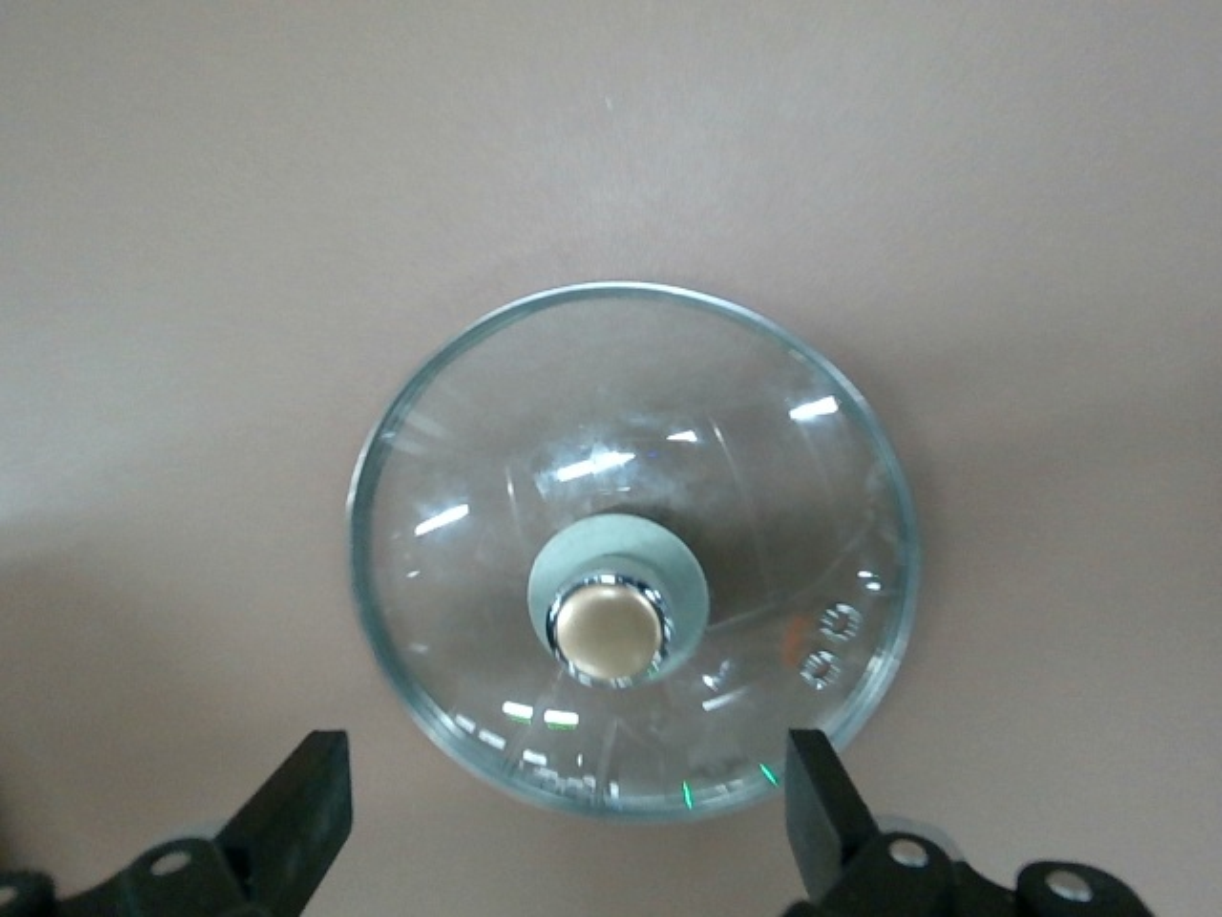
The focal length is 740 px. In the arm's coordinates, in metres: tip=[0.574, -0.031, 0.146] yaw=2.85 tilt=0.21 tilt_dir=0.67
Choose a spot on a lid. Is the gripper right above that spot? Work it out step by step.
Lid: pixel (634, 535)
Going straight down, the gripper lands at: (619, 575)
Offset right in the picture ≈ 0.003 m
Offset up in the picture ≈ 0.006 m
Picture right, in the arm's axes = (cos(yaw), sin(yaw)) = (cos(2.85), sin(2.85)) = (-0.958, 0.287)
Picture up, in the arm's axes = (-sin(yaw), cos(yaw)) = (-0.287, -0.958)
Move = offset right × picture right + offset up × picture up = 0.003 × (-0.958, 0.287) + 0.006 × (-0.287, -0.958) = (-0.005, -0.005) m
New position = tip + move = (0.574, -0.031) + (-0.005, -0.005) = (0.569, -0.036) m
Distance to move = √((-0.005)² + (-0.005)²) = 0.007 m
Lined up (within 0.02 m)? 0.007 < 0.02, so yes
